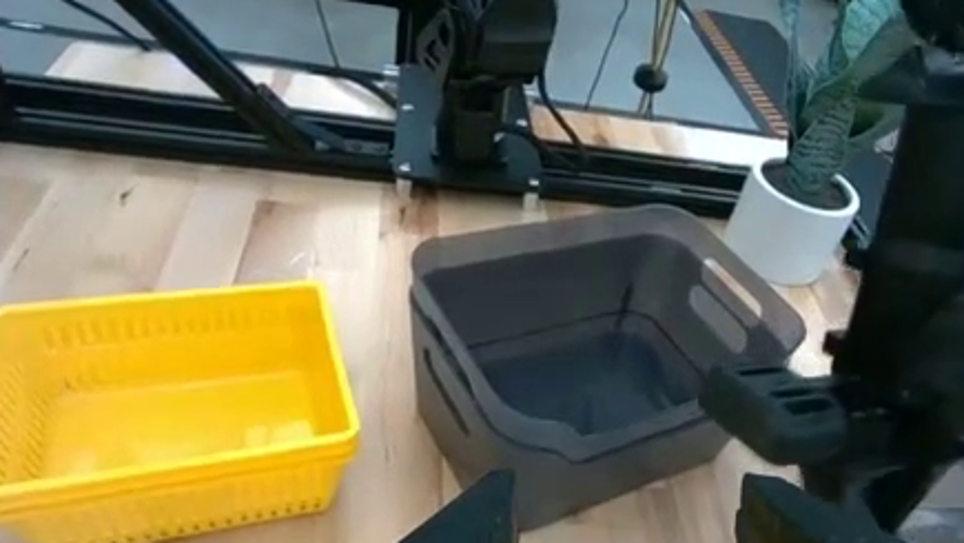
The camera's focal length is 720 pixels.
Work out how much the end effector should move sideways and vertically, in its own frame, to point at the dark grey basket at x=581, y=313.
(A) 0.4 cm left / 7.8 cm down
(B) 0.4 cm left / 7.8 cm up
(A) 0.4 cm left / 7.8 cm down

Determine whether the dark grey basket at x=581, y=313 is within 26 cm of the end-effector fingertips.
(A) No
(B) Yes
(A) No

